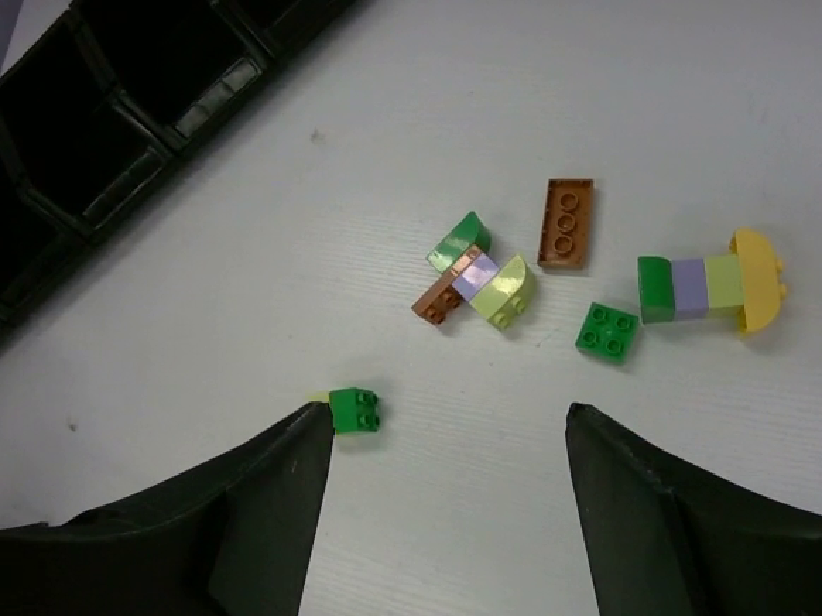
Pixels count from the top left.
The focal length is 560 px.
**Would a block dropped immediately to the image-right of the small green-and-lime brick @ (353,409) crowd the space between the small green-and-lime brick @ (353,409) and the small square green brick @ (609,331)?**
yes

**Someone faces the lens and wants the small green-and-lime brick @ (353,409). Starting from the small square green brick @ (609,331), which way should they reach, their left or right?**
right

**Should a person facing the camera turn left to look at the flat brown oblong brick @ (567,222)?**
yes

